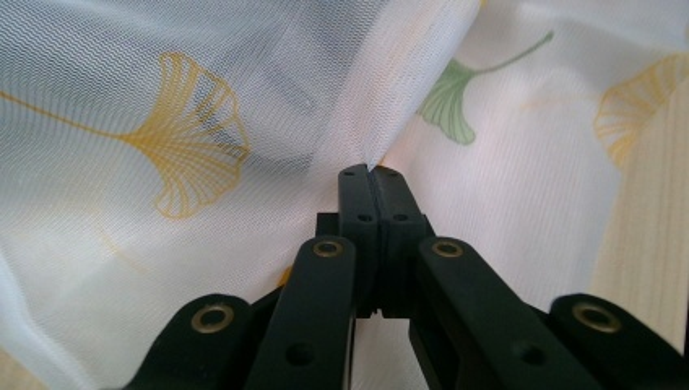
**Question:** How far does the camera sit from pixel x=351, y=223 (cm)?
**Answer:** 8.3 centimeters

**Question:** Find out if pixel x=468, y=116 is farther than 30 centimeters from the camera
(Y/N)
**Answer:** N

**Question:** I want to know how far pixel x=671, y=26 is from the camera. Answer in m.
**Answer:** 0.141 meters

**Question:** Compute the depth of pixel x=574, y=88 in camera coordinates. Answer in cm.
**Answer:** 14.2 centimeters

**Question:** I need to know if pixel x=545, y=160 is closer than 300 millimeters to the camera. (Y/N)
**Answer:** Y

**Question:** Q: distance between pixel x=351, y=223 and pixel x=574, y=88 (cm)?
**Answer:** 12.0 centimeters

